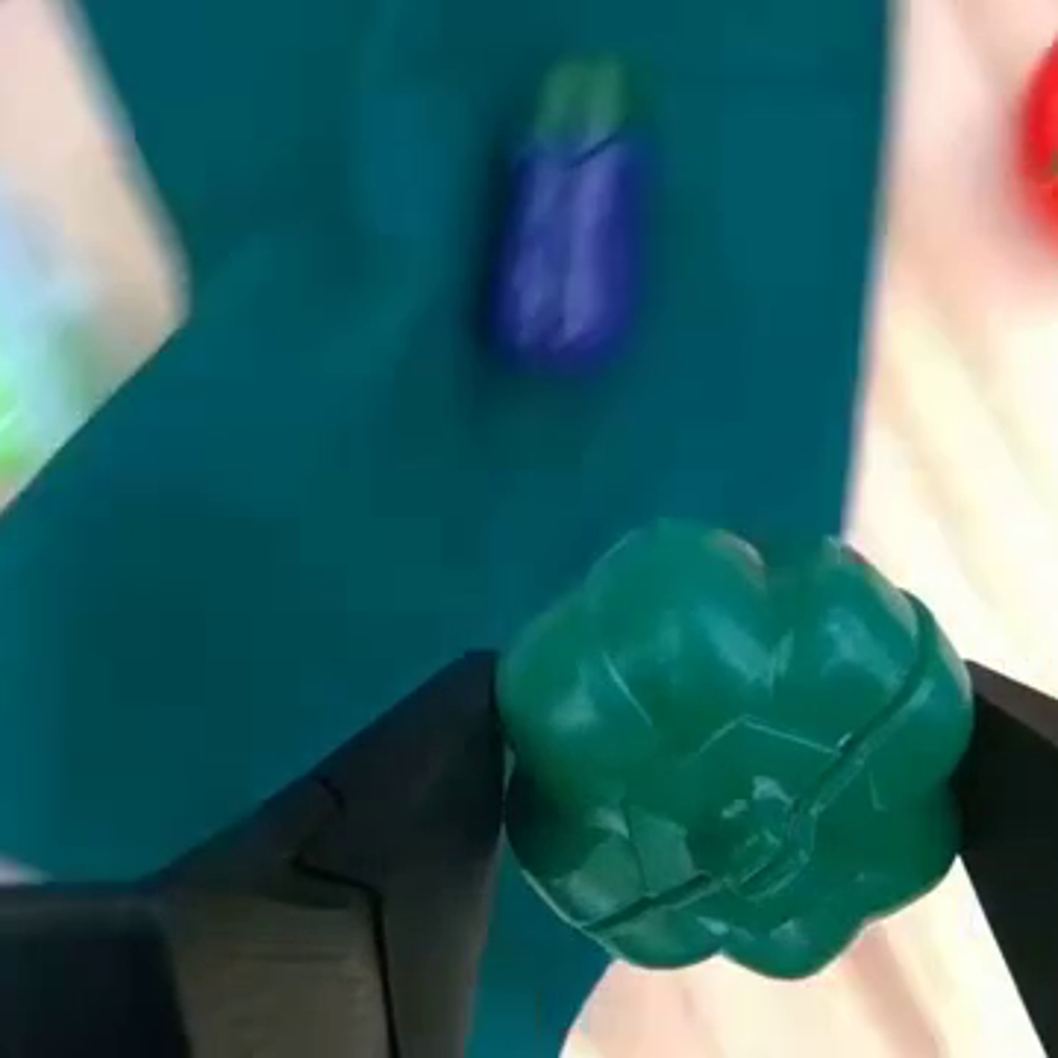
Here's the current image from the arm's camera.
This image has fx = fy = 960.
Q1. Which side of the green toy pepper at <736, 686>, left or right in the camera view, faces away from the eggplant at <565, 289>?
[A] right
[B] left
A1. [A] right

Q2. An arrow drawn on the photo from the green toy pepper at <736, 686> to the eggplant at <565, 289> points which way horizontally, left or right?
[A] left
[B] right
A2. [A] left

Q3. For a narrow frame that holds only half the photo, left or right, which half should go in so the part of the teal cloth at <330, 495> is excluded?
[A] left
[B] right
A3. [B] right

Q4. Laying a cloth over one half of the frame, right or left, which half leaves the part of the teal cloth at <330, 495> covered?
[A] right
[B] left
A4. [B] left

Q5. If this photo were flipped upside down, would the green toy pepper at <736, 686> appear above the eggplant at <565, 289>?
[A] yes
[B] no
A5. [A] yes

